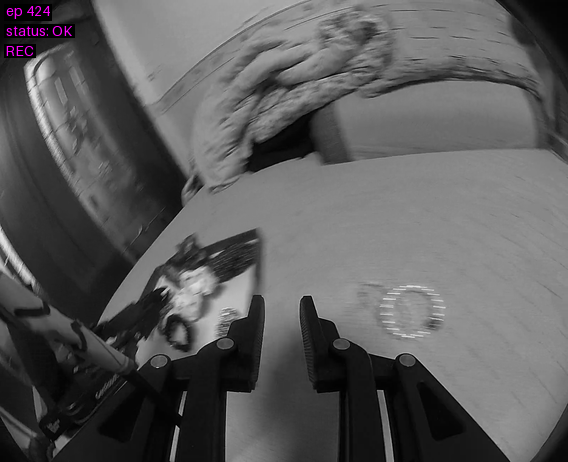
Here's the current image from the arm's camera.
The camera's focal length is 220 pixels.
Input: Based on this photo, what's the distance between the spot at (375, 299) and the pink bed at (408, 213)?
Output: about 16.4 cm
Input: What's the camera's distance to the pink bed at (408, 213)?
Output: about 30.0 cm
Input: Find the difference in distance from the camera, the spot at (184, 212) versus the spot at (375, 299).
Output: about 53.0 cm
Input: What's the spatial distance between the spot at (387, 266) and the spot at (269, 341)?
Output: about 17.1 cm
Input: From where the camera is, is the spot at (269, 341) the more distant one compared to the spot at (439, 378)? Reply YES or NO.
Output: YES
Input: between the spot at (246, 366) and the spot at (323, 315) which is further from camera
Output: the spot at (323, 315)
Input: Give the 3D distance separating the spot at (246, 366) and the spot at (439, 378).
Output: about 17.9 cm
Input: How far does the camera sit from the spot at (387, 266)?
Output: about 24.9 cm
